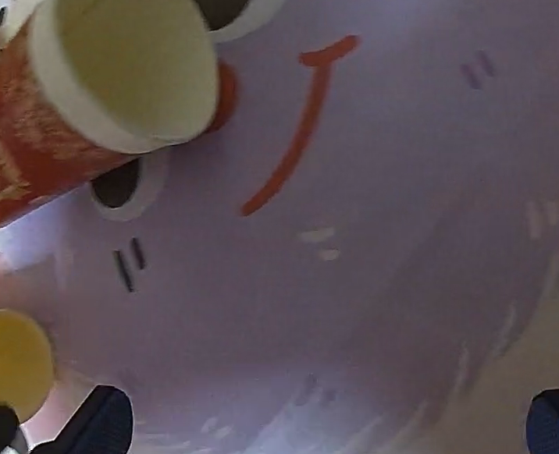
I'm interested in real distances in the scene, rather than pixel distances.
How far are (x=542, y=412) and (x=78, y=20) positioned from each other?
0.592 feet

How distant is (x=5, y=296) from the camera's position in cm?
30.7

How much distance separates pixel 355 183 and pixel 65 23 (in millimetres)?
124

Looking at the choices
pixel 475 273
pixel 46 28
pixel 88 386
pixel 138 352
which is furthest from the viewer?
pixel 88 386

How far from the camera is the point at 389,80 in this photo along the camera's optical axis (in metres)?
0.177

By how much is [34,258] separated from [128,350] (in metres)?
0.097

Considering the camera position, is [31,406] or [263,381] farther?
[31,406]

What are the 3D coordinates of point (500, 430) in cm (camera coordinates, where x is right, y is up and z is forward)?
(8.8, -8.1, 16.5)

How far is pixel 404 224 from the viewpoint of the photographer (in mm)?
179

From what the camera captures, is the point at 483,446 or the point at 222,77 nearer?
the point at 483,446

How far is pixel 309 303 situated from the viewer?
7.83 inches

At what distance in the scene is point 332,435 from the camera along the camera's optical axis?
19.9cm

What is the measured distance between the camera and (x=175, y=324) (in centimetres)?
23.3

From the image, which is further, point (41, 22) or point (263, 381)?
point (263, 381)

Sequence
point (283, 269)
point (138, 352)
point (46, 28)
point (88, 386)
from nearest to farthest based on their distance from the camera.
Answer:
1. point (46, 28)
2. point (283, 269)
3. point (138, 352)
4. point (88, 386)

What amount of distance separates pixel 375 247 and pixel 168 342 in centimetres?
11.9

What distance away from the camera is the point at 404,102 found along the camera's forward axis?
0.176 metres

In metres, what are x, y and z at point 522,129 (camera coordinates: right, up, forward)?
(0.087, 0.037, 0.156)

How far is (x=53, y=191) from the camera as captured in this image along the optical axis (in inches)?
8.10

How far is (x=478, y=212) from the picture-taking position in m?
0.166

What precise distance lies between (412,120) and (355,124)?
0.075 ft

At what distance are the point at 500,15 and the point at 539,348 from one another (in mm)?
128

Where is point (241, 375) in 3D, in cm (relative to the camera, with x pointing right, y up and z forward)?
(-1.8, -6.9, 21.7)
